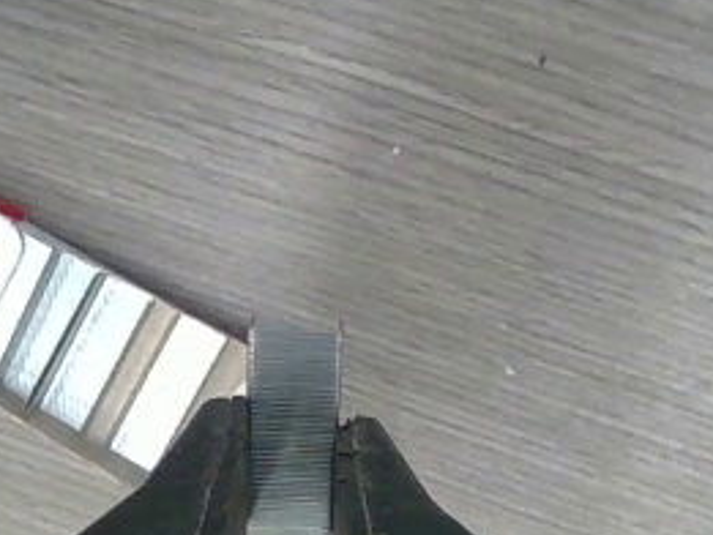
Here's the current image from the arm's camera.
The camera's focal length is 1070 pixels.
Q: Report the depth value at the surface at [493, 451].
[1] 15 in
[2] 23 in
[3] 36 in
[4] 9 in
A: [4]
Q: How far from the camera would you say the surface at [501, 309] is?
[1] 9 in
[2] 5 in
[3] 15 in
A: [1]
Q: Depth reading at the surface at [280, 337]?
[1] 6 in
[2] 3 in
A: [1]
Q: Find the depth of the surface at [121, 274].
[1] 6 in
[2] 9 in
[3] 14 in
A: [2]
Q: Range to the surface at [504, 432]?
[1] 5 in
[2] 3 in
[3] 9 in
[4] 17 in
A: [3]
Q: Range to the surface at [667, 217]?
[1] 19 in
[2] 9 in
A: [2]
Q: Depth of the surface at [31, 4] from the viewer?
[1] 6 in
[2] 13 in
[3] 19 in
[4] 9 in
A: [4]
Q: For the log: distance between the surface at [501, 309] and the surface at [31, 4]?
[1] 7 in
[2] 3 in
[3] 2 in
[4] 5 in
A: [4]
